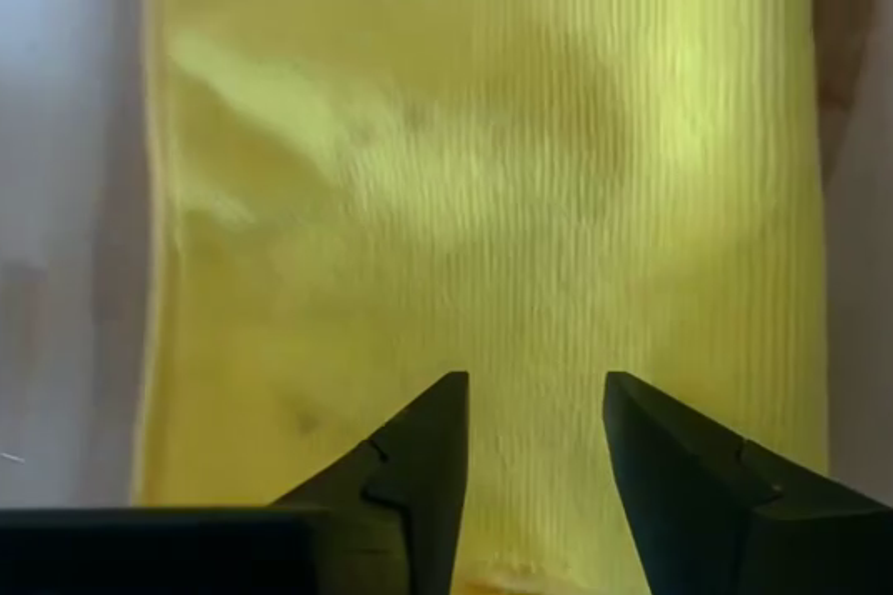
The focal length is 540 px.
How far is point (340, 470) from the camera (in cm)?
6.5
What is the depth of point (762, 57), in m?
0.114
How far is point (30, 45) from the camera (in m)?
0.142
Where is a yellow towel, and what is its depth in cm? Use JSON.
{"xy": [488, 189], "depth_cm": 12.7}
